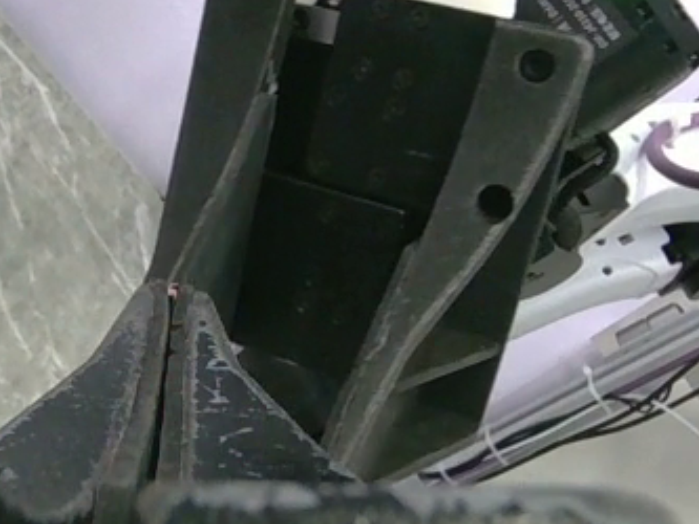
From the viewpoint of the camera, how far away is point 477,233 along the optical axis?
19.6 cm

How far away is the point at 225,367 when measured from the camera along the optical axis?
0.11 meters

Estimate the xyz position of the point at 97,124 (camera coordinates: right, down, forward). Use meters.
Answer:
(-0.218, -0.119, 0.757)

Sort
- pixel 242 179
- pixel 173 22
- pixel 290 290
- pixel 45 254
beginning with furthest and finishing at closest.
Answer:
1. pixel 173 22
2. pixel 45 254
3. pixel 290 290
4. pixel 242 179

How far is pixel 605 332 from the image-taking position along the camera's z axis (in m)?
0.86

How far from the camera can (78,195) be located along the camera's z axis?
2.214 ft

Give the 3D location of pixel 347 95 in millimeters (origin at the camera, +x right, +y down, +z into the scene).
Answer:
(-1, -41, 223)

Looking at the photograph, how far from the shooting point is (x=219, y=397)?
96 mm

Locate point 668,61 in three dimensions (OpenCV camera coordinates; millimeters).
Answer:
(96, -62, 290)

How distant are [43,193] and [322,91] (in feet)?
1.53

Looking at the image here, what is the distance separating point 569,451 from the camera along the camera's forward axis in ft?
3.63

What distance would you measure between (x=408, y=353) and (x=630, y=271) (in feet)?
1.28

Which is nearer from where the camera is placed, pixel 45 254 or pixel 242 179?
pixel 242 179

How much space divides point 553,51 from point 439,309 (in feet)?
0.21

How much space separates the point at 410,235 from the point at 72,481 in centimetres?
15.5

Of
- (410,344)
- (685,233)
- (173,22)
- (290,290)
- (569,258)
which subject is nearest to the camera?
(410,344)

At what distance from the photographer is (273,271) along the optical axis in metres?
0.23

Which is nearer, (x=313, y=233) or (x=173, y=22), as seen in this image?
(x=313, y=233)

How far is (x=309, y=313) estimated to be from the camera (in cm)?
23.2

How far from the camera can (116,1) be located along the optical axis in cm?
76.8

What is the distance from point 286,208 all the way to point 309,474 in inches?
6.06

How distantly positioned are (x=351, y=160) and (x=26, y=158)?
48.3 cm

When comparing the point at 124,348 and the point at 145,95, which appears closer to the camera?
the point at 124,348
